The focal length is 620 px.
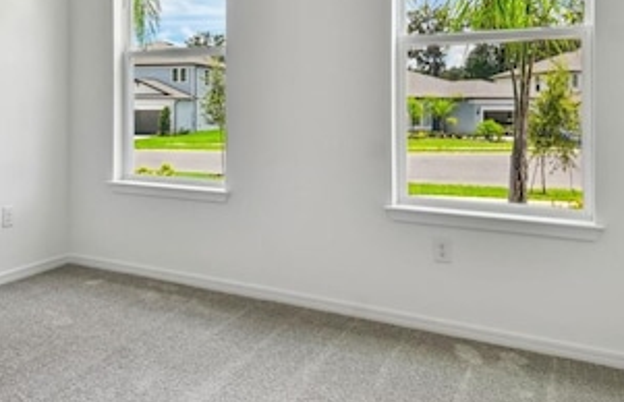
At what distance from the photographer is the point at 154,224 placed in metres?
3.79

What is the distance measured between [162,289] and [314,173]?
1137mm

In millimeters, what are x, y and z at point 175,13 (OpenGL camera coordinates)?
(-842, 1153, -3646)

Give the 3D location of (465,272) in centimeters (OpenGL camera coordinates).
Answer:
(69, -31, -308)

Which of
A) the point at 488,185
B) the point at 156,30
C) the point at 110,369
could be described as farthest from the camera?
the point at 156,30

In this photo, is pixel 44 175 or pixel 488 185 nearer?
pixel 488 185

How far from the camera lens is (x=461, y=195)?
10.3ft

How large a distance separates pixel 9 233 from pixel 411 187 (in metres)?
2.38

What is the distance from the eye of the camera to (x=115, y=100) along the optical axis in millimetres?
3806

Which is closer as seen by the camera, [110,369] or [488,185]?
[110,369]

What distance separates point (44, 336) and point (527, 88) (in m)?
2.49

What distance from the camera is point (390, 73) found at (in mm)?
3079

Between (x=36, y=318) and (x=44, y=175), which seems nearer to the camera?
(x=36, y=318)

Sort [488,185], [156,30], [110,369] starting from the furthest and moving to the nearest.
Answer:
[156,30]
[488,185]
[110,369]

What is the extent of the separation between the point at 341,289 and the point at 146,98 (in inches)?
66.1

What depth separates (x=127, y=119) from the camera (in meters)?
3.87

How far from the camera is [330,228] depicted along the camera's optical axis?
3321 mm

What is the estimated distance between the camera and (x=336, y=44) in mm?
3154

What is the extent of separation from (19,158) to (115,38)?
3.14 feet

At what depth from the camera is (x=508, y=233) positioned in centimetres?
297

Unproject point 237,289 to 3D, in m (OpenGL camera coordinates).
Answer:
(-0.44, -0.48, -3.58)

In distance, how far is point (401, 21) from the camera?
309 centimetres

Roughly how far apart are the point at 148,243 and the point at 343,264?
50.0 inches
